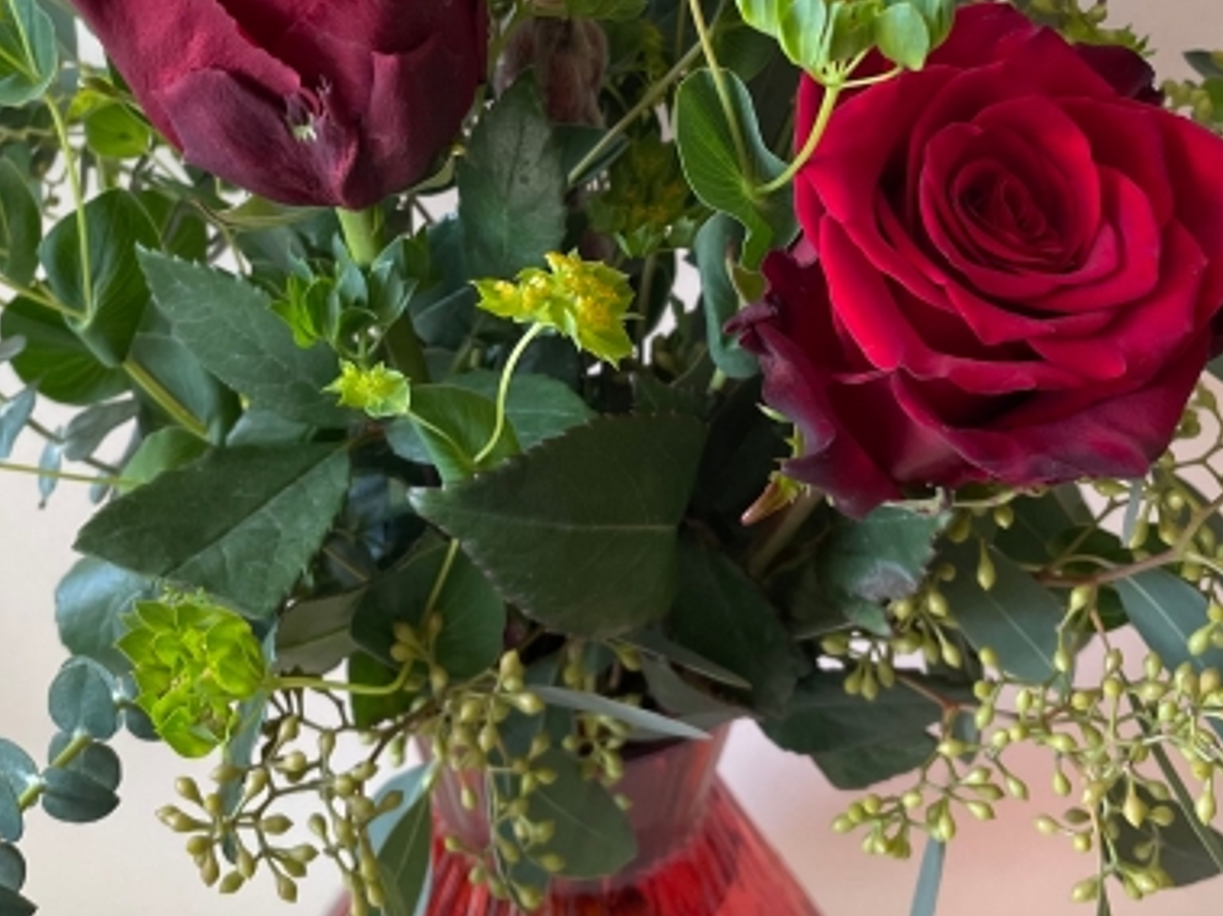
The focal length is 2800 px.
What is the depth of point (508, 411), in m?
0.456
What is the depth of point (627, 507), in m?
0.452
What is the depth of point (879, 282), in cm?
38.3
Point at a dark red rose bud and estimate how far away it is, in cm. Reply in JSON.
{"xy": [1001, 269], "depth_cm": 38.6}
